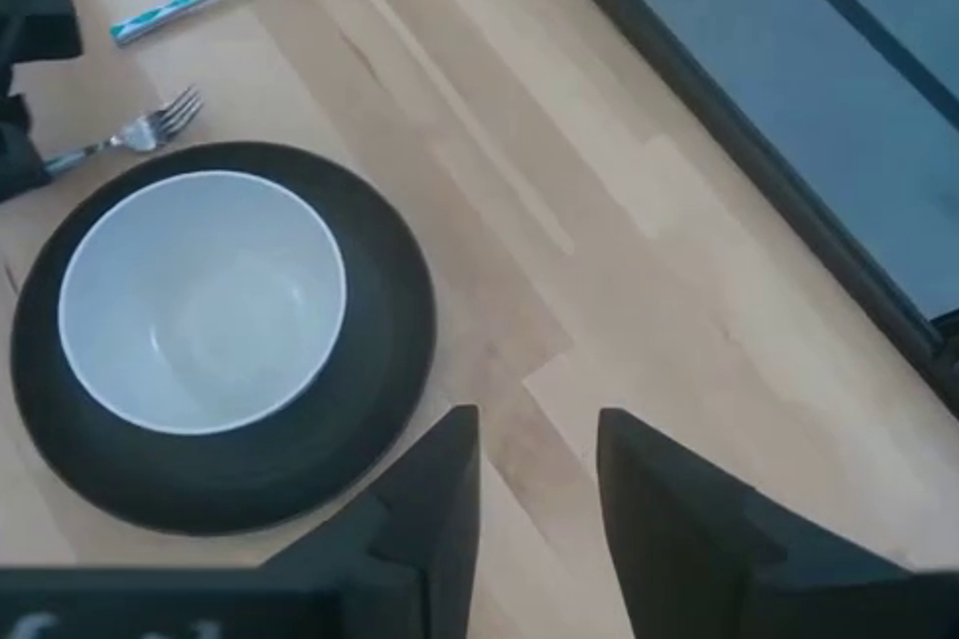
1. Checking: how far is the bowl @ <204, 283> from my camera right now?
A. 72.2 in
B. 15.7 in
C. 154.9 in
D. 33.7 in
B.
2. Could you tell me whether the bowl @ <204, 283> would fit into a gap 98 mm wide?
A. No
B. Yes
A.
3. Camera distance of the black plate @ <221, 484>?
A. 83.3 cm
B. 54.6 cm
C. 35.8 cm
C.
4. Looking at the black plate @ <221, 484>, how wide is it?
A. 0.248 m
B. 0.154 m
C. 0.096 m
A.
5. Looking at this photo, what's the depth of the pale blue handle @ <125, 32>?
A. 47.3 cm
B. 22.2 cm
A.
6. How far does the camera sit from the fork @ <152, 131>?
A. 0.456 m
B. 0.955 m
A.
